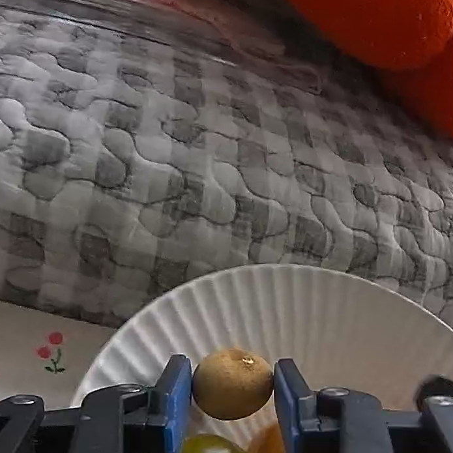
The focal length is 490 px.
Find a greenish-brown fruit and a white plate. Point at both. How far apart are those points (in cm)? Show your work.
Greenish-brown fruit: at (233, 383), depth ~ 14.3 cm
White plate: at (311, 294), depth ~ 21.2 cm
Offset in the image plane ~ 4.1 cm
Depth offset = 21.2 - 14.3 = 6.9 cm
Straight-line distance = sqrt(offset in the image plane**2 + depth offset**2) = sqrt(4.1**2 + 6.9**2) = 8.0 cm
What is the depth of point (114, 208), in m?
0.189
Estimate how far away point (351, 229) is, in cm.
22.7
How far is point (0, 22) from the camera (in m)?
0.226
